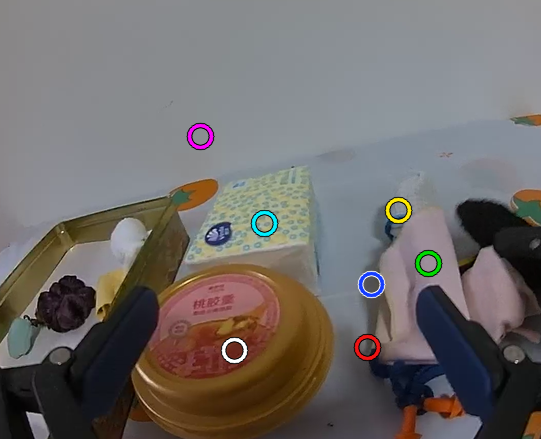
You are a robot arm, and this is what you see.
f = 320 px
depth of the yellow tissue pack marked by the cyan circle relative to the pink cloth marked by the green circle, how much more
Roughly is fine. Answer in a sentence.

Behind the pink cloth marked by the green circle, at a greater camera distance, sits the yellow tissue pack marked by the cyan circle, by 6 cm.

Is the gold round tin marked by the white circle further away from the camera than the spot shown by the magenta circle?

nope

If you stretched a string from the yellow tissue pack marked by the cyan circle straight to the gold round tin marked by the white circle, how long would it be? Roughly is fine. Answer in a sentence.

The Euclidean distance from the yellow tissue pack marked by the cyan circle to the gold round tin marked by the white circle measures 11 cm.

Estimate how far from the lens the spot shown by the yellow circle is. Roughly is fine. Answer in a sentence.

The z-distance from the camera to the spot shown by the yellow circle is 23 cm.

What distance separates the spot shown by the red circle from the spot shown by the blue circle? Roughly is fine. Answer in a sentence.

Measured point to point, the spot shown by the red circle and the spot shown by the blue circle are 6 cm apart.

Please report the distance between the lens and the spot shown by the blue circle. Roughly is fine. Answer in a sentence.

Along the camera's viewing axis, the spot shown by the blue circle is 22 cm out.

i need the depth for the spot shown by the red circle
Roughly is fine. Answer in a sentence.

The estimated depth of the spot shown by the red circle from the camera is 18 cm.

